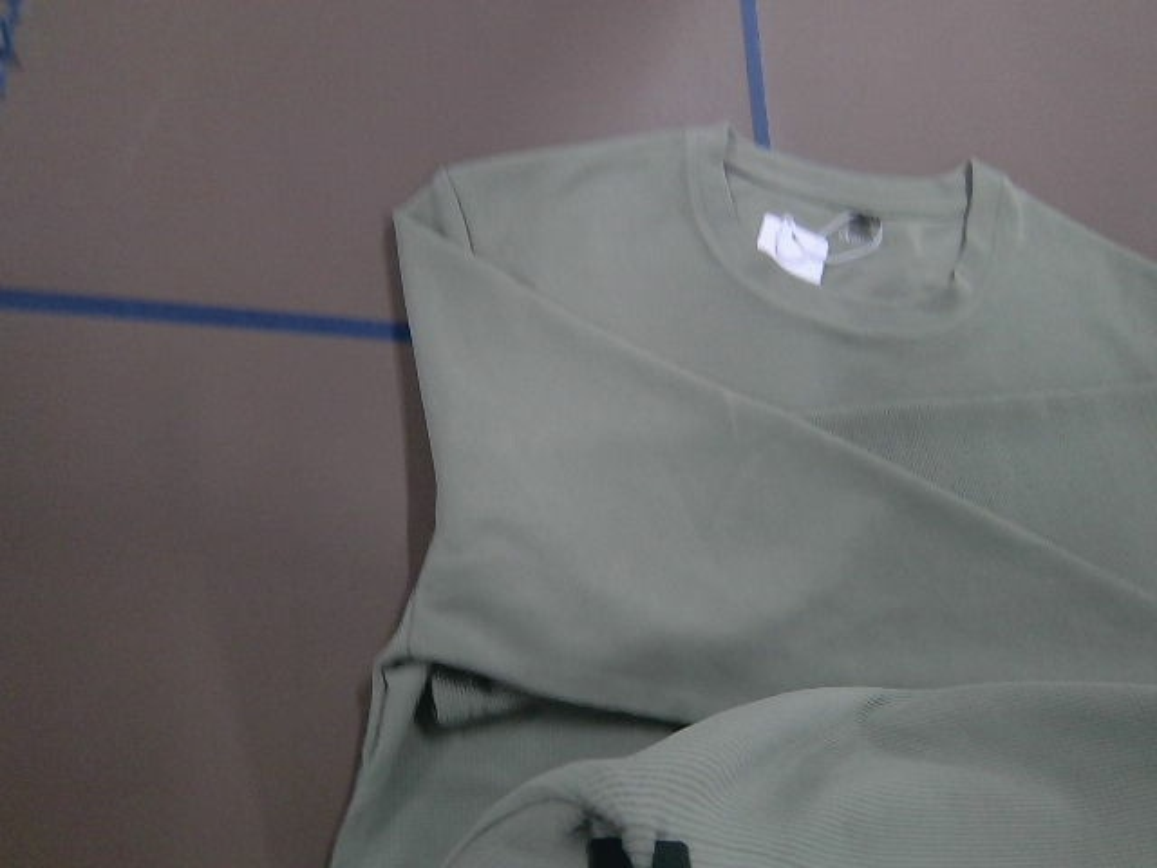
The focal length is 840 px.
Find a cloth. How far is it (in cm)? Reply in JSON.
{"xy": [736, 483], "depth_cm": 38.9}
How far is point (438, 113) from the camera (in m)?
0.44
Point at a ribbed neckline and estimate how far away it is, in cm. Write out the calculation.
Position in the image: (966, 194)
Edges: (695, 214), (994, 257)
Size in the image = √((994 − 695)² + (257 − 214)²) = 302 px
Physical size ≈ 16.8 cm
Depth = focal length × physical size / size in the image = 840 × 16.8 / 302 = 46.7 cm
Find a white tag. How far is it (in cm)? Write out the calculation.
Position in the image: (798, 248)
Edges: (762, 226), (822, 265)
Size in the image = √((822 − 762)² + (265 − 226)²) = 72 px
Physical size ≈ 3.8 cm
Depth = focal length × physical size / size in the image = 840 × 3.8 / 72 = 44.3 cm
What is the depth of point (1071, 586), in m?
0.40
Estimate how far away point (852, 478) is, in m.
0.39
